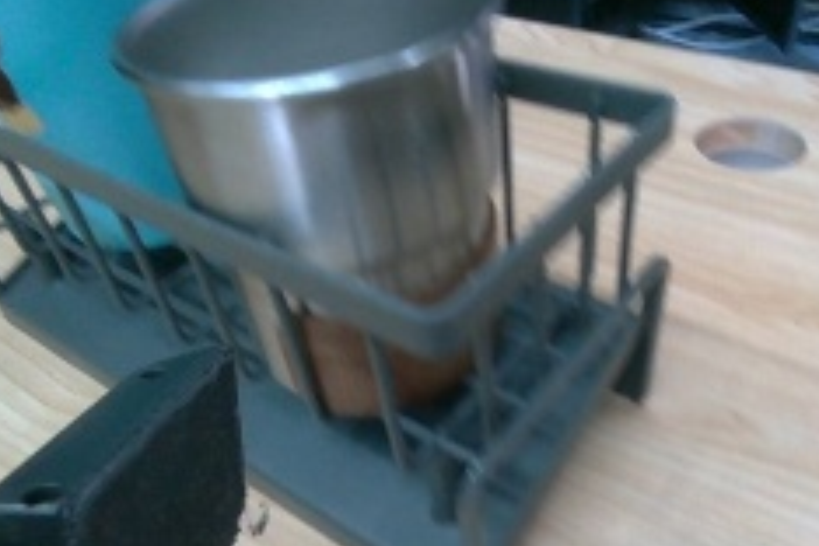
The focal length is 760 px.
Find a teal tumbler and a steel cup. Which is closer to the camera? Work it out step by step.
Teal tumbler: at (29, 26), depth ~ 18.8 cm
Steel cup: at (334, 148), depth ~ 13.3 cm
Comparison: 13.3 < 18.8
Answer: steel cup
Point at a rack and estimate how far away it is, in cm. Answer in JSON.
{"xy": [432, 512], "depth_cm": 19.5}
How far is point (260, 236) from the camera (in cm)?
14.9
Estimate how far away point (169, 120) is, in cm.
13.7
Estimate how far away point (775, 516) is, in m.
0.209
